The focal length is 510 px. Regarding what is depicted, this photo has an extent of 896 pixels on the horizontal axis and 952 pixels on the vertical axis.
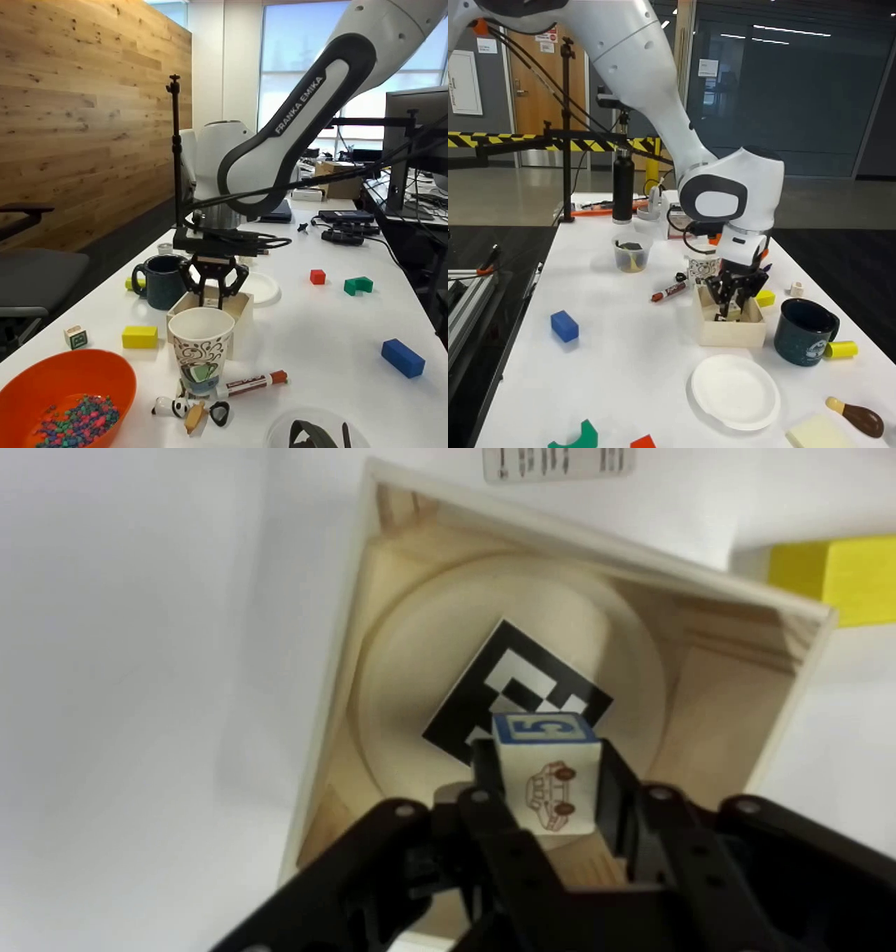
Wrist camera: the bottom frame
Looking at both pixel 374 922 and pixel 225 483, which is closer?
pixel 374 922

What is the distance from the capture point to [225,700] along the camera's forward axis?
193mm

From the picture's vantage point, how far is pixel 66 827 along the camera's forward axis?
203 mm

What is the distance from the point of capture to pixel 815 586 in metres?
0.175

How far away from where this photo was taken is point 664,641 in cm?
18.8

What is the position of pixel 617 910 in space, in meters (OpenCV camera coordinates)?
(0.029, 0.037, 0.090)

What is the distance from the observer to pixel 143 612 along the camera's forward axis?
0.181 m

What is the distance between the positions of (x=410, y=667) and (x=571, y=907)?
0.389 ft

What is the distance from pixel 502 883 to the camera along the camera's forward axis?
3.47 inches

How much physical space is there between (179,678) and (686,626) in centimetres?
18.5

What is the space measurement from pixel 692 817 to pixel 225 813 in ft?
0.567

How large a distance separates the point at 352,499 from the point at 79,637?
0.109 metres

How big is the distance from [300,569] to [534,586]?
8.3cm

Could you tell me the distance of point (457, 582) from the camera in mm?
177

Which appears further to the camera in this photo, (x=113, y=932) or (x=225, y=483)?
(x=113, y=932)

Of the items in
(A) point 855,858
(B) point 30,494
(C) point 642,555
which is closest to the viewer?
(A) point 855,858

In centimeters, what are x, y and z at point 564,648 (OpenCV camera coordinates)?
(4.1, -2.0, 18.6)

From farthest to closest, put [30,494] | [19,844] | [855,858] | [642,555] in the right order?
1. [19,844]
2. [30,494]
3. [642,555]
4. [855,858]

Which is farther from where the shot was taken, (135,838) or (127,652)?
(135,838)

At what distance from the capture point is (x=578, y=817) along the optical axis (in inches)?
5.96

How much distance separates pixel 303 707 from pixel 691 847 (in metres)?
0.144

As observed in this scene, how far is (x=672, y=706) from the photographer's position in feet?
0.649

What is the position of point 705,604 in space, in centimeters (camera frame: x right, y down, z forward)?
(8.4, -3.3, 17.0)
